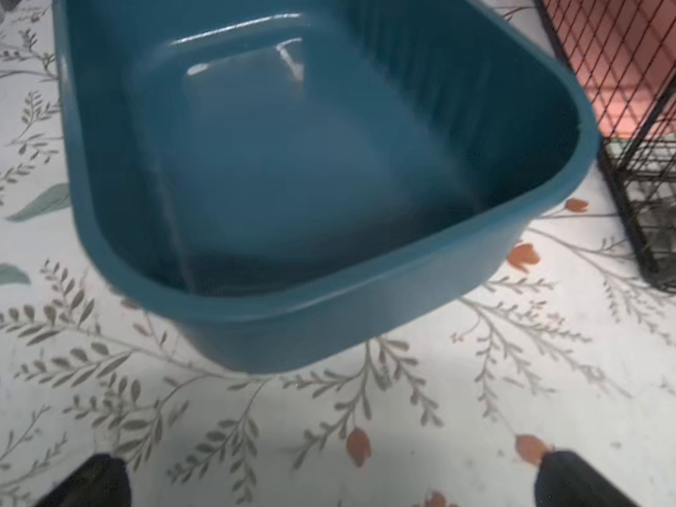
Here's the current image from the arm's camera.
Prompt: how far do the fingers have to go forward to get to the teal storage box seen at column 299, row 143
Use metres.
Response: 0.160 m

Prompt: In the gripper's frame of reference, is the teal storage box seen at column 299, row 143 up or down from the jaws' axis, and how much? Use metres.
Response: 0.021 m up

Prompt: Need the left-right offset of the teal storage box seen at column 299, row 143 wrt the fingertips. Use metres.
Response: 0.014 m left

